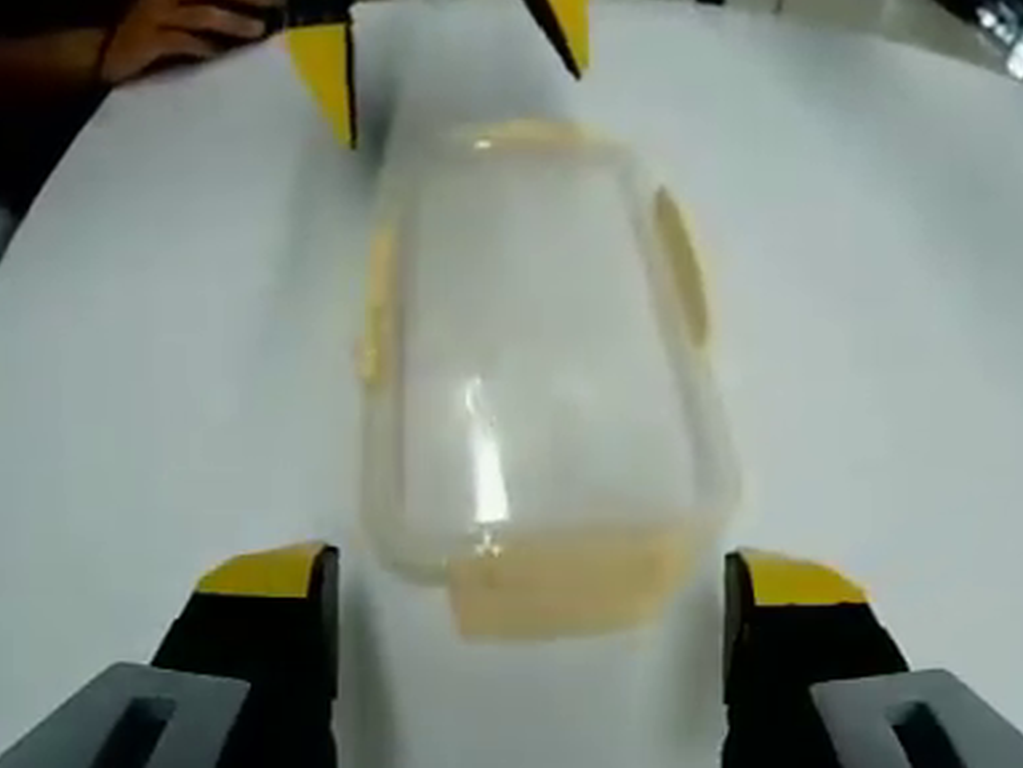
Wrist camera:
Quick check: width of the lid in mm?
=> ~113 millimetres
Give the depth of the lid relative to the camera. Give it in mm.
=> ~159 millimetres
